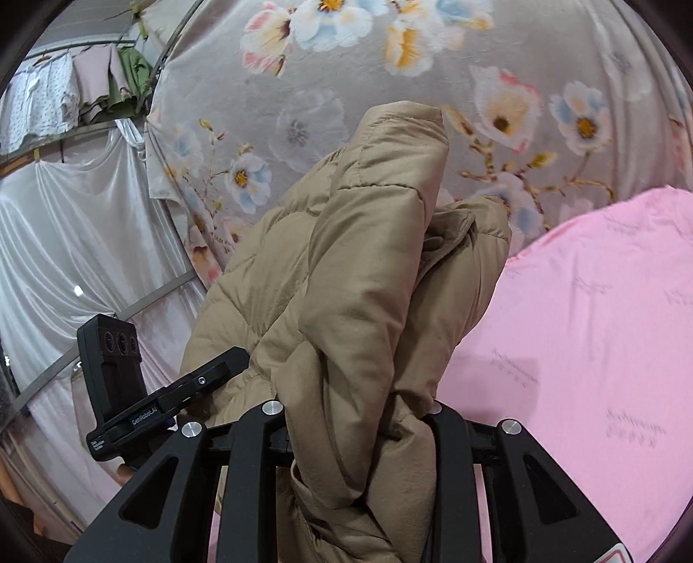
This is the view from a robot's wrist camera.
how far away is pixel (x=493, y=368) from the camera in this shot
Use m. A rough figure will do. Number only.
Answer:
0.37
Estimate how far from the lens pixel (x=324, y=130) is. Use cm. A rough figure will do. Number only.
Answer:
52
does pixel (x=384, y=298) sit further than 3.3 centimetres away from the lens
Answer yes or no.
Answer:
yes
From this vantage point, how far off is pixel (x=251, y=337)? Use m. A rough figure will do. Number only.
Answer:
0.18
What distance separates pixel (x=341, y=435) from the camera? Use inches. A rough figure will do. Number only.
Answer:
3
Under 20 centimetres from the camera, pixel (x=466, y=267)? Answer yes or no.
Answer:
yes
